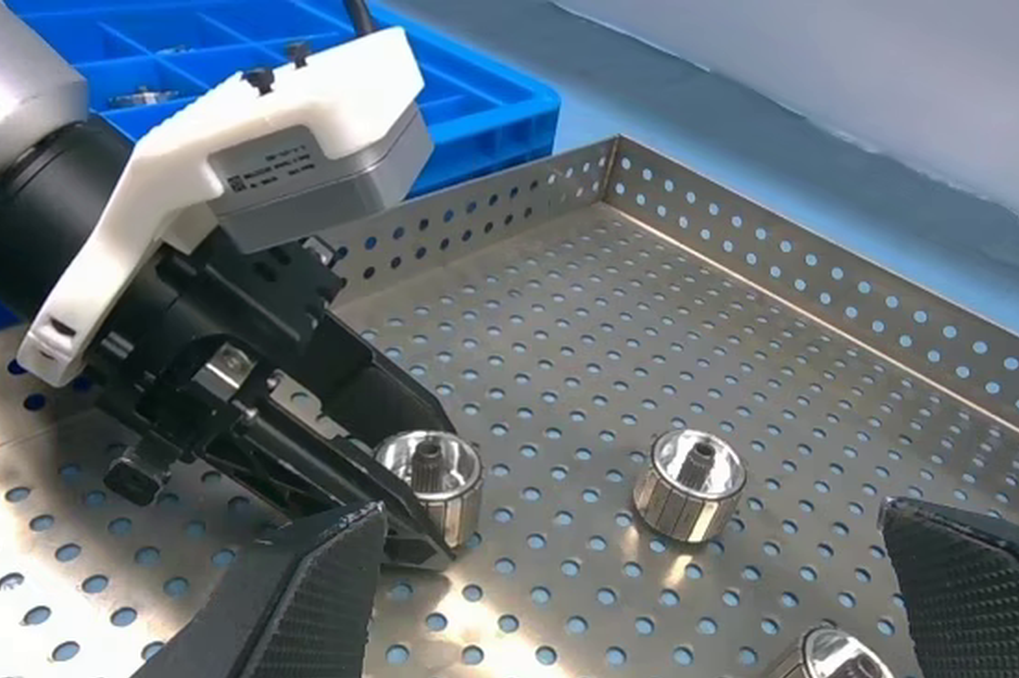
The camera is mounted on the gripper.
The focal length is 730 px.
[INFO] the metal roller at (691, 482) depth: 25.2 cm.
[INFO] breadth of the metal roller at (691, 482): 3.4 cm.
